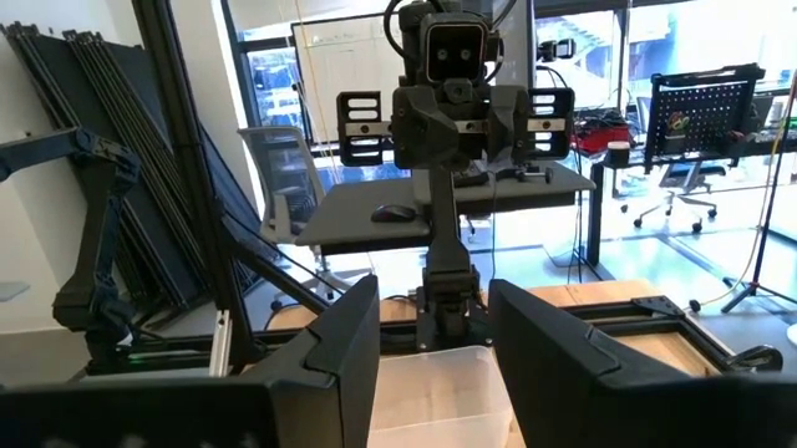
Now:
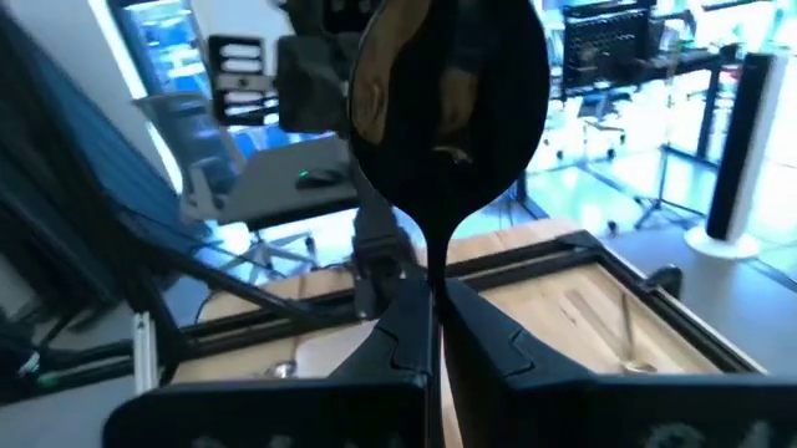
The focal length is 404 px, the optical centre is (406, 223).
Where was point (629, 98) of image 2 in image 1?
[722, 172]
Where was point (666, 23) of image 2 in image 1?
[775, 98]
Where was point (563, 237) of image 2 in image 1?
[640, 299]
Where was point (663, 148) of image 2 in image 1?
[760, 229]
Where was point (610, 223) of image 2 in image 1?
[693, 302]
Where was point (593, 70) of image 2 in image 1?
[682, 139]
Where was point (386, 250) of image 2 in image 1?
[457, 285]
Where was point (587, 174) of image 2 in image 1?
[668, 248]
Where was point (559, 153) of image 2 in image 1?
[637, 222]
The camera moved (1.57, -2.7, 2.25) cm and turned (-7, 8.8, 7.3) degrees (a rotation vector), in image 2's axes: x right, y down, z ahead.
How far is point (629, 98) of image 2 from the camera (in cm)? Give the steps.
In image 1: (722, 172)
Lens distortion: small
Without the rotation = (722, 172) rotated by (7, -8.8, -7.3) degrees = (628, 95)
Shift in y = 95 - 98 = -3 px, too small to triangulate
Depth by eye ≈ 336.9 cm
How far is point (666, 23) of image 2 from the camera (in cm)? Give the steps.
In image 1: (775, 98)
Lens distortion: small
Without the rotation = (775, 98) rotated by (7, -8.8, -7.3) degrees = (669, 20)
Shift in x = 669 - 666 = 3 px, too small to triangulate
Depth by eye ≈ 221.8 cm
